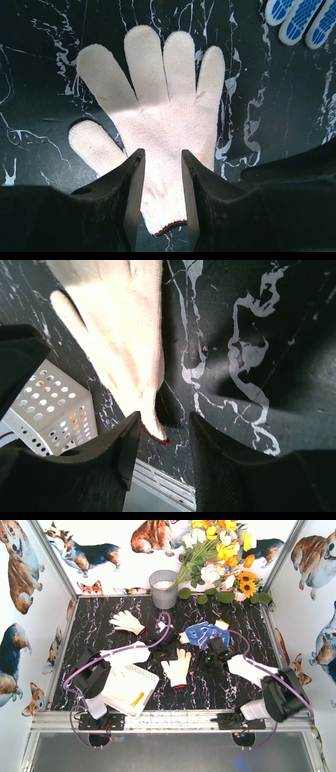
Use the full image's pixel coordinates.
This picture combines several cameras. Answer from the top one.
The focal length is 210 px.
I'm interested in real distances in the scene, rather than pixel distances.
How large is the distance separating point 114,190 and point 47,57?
5.13 inches

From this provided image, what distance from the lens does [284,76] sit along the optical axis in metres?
0.232

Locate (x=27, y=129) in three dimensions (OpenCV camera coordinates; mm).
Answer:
(-110, 1, 165)

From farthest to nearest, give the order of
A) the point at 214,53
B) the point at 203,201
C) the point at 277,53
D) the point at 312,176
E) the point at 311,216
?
the point at 277,53 > the point at 214,53 > the point at 312,176 > the point at 203,201 > the point at 311,216

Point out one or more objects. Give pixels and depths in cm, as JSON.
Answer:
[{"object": "cream glove", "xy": [163, 100], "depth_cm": 18.8}]

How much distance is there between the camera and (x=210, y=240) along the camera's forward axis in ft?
0.208

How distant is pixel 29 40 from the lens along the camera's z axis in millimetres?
146

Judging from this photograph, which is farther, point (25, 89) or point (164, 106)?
point (164, 106)

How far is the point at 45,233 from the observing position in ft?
0.105

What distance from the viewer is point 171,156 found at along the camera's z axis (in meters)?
0.208

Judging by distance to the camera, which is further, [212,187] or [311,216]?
[212,187]

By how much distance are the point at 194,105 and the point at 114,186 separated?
0.448ft

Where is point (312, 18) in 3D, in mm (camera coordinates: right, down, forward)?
(158, -117, 217)

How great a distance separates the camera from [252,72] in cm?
21.6

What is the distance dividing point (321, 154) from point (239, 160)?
0.290 ft

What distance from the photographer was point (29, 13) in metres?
0.142

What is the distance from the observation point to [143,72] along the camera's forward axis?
0.175 meters

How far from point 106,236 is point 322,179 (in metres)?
0.147
